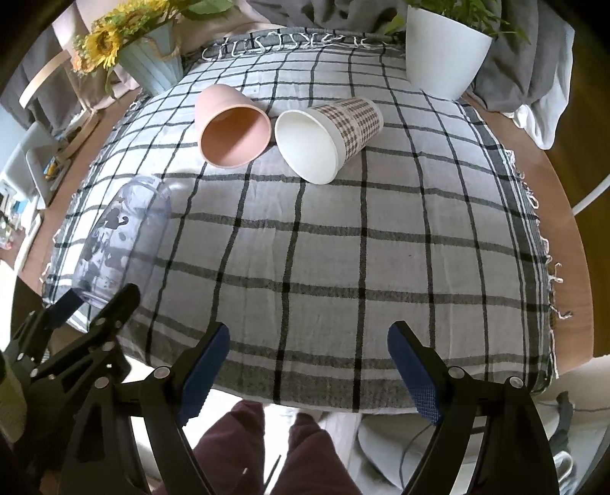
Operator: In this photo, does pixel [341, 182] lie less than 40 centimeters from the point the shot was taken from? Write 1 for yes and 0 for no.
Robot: 1
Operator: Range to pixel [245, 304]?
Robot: 17.9 centimeters.
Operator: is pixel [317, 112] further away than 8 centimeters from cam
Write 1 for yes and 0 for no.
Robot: 1
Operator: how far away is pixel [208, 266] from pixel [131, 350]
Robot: 12.0 centimeters.
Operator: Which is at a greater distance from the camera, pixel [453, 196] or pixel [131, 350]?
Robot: Pixel [453, 196].
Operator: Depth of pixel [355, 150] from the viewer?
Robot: 18.8 centimeters.
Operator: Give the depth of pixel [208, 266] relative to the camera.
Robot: 19.2 centimeters.
